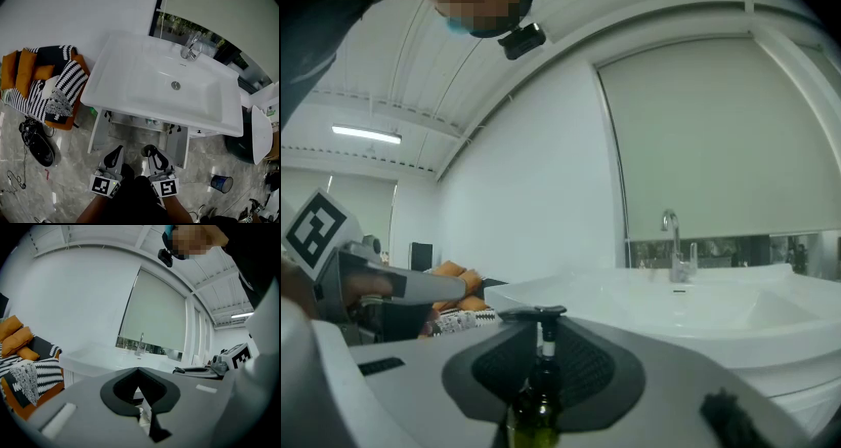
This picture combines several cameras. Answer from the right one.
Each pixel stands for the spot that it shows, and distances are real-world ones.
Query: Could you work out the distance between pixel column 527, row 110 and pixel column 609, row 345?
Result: 1754 millimetres
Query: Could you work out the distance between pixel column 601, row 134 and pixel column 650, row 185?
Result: 398 millimetres
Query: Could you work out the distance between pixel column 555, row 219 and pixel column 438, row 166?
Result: 3624 millimetres
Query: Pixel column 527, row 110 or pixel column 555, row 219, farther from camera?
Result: pixel column 527, row 110
